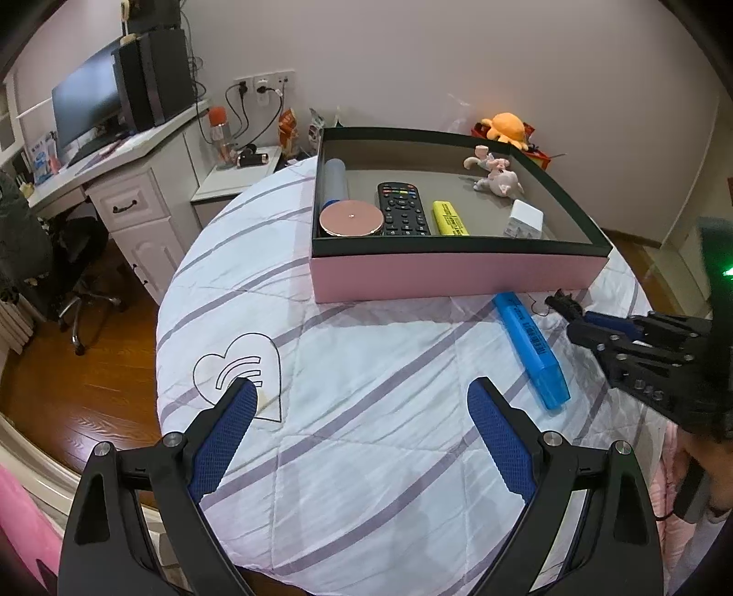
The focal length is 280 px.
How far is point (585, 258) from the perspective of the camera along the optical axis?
0.630 feet

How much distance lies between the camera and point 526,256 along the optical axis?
0.187 m

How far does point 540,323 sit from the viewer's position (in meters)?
0.200

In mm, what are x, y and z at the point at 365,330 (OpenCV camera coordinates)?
(4, 20, 193)

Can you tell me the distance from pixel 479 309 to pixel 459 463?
119mm

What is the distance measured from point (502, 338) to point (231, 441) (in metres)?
0.190

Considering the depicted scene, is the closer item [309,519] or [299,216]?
[309,519]

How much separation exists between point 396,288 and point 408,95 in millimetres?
1101

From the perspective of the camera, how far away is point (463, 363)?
0.590 ft

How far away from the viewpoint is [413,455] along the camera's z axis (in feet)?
0.462

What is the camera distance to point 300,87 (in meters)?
0.859

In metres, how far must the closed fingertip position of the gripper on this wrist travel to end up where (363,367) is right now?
0.046

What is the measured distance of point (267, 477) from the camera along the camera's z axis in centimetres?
12.9

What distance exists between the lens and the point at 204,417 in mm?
79

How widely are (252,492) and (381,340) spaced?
5.03 inches

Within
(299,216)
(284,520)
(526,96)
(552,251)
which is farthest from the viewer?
(526,96)

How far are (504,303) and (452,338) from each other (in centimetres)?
5.6

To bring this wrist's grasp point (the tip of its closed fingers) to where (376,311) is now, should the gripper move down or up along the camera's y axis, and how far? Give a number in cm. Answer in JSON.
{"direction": "up", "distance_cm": 2.8}

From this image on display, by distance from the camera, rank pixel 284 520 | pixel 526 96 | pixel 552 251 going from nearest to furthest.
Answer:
pixel 284 520, pixel 552 251, pixel 526 96

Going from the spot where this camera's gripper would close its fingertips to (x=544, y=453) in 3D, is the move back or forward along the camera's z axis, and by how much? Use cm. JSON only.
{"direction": "back", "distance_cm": 6.9}

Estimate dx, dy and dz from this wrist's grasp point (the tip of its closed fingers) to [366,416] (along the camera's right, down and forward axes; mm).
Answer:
(4, 32, 25)

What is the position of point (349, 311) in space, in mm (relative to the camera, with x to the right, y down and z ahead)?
(-7, 7, 203)

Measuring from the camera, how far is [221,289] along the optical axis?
0.693 feet

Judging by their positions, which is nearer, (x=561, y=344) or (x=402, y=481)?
(x=402, y=481)

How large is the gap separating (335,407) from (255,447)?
5.4cm

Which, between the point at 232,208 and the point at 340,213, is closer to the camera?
the point at 340,213

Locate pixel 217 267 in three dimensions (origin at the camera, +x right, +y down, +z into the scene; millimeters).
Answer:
(-126, -30, 227)
